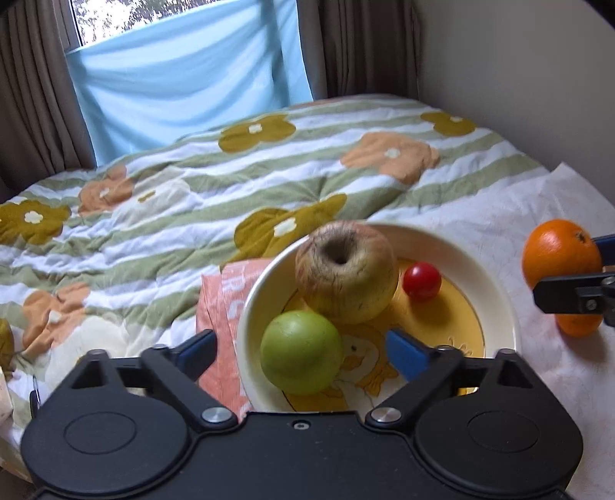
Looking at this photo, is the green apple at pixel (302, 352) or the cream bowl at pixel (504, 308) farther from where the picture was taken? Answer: cream bowl
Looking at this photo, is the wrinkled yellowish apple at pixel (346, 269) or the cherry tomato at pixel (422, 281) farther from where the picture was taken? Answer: cherry tomato
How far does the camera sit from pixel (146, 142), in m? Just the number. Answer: 1.165
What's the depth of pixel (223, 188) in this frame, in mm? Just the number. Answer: 723
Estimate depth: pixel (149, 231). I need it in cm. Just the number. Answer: 64.9
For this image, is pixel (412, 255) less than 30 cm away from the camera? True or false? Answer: True
